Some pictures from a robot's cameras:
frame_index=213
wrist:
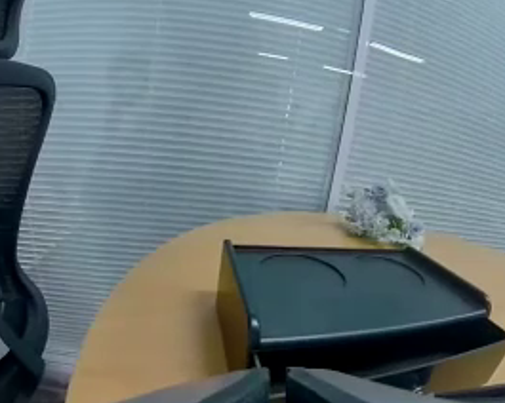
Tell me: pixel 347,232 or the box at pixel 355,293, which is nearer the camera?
box at pixel 355,293
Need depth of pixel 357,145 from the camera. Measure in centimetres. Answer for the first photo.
79.0
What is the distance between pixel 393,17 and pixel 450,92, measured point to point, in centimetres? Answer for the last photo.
29.4
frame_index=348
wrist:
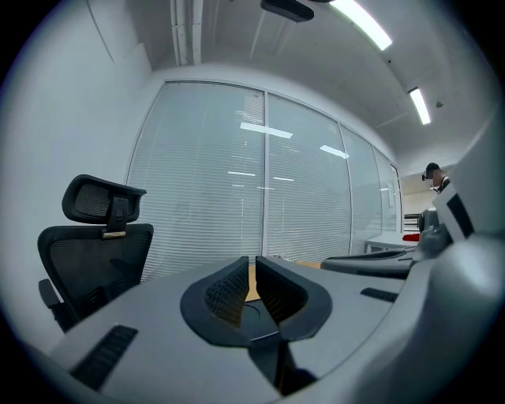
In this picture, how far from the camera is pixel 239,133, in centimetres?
88.7
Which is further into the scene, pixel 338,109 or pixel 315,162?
pixel 338,109
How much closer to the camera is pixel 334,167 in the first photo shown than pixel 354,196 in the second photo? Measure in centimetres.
38.5
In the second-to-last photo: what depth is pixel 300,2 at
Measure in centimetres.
68.5
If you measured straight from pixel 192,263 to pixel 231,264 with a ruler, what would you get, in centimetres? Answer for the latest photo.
82.4
